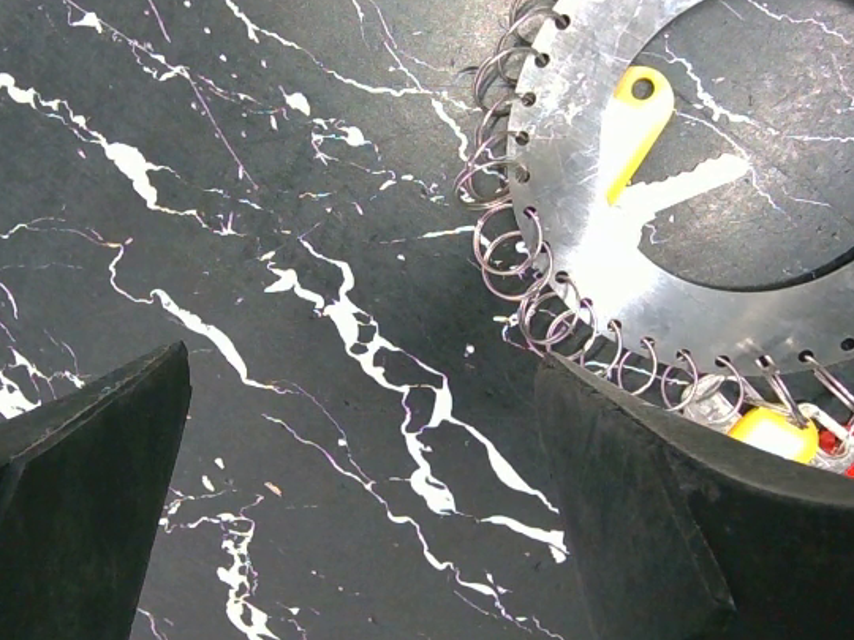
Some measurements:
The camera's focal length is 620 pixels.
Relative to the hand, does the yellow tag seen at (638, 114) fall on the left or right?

right

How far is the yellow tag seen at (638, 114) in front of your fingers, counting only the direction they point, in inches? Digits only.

3

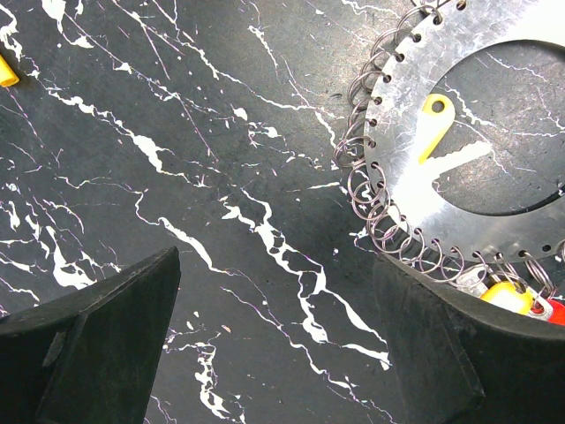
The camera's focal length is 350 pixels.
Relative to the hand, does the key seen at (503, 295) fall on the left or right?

right

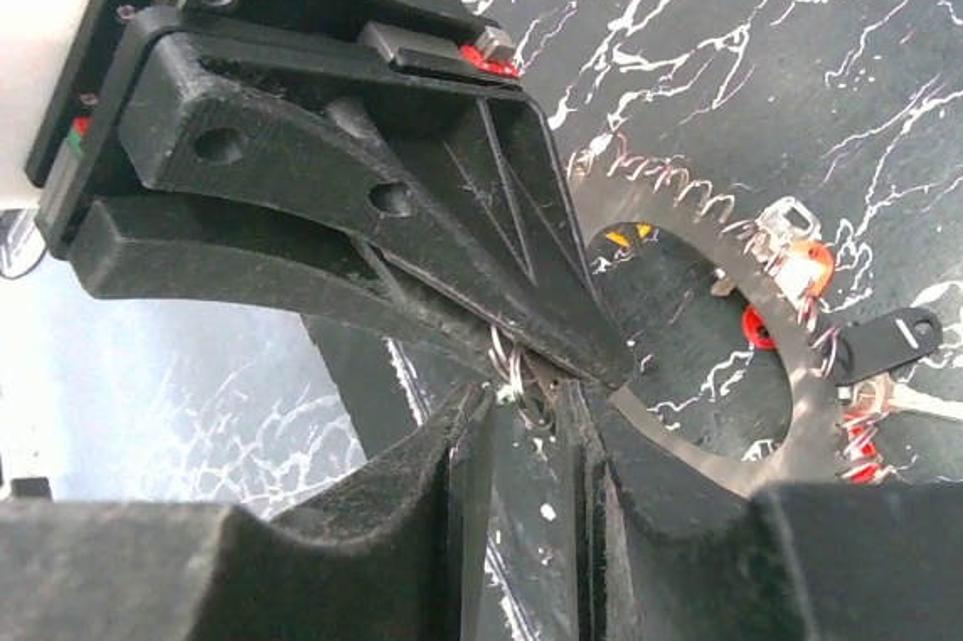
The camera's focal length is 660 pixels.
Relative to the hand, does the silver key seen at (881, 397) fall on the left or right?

right

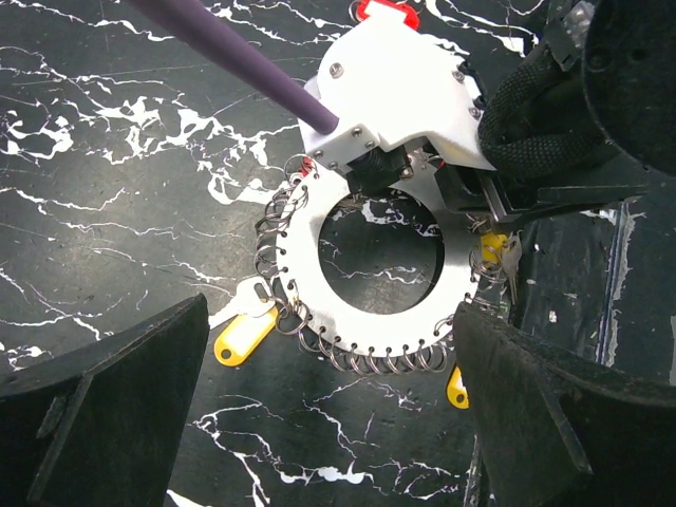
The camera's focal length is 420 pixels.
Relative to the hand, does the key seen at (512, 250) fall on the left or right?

right

